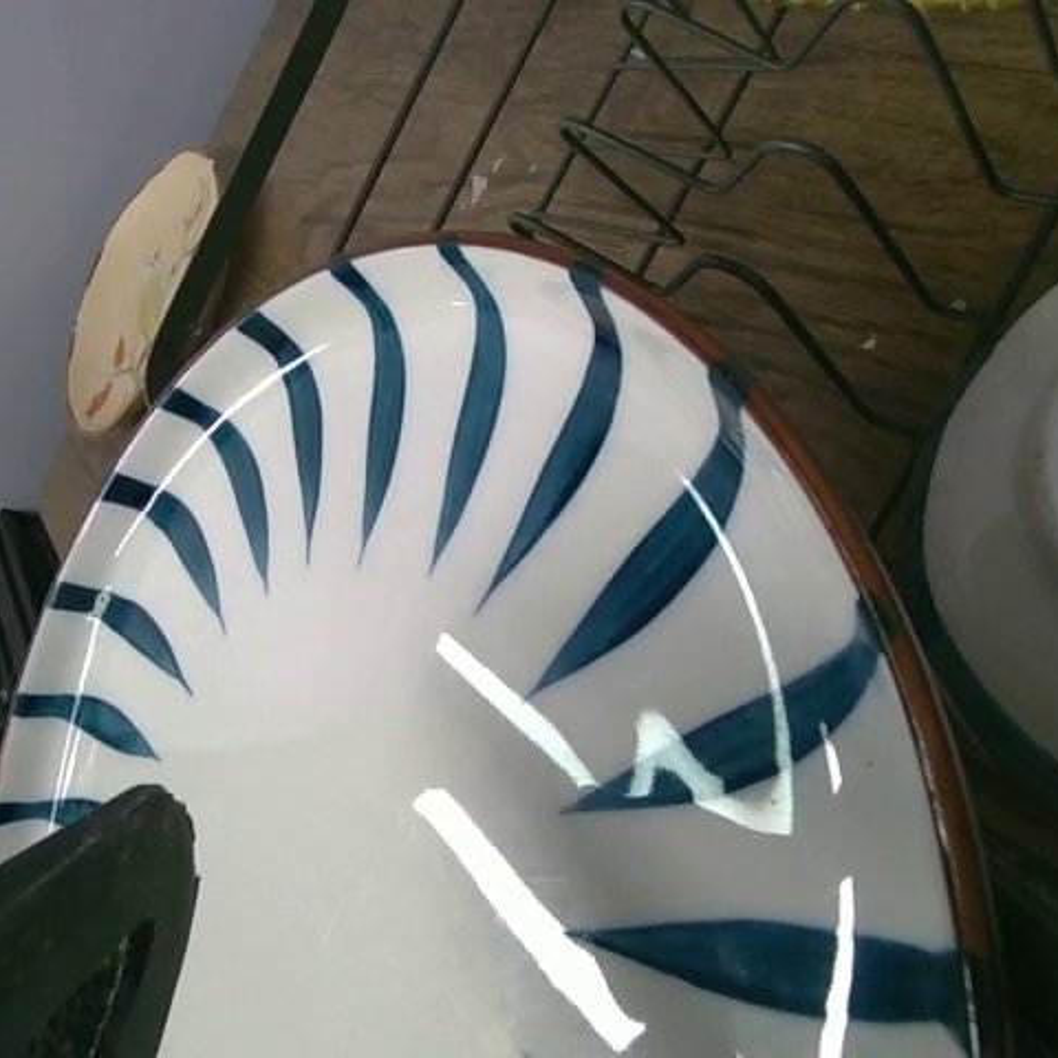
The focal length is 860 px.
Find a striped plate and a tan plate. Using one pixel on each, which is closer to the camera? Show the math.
Striped plate: pixel (508, 651), depth ≈ 13.4 cm
Tan plate: pixel (150, 247), depth ≈ 60.4 cm
Compare the depths: 13.4 < 60.4
Answer: striped plate
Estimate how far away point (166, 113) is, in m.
0.66
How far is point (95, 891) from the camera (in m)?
0.07
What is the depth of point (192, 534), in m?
0.19
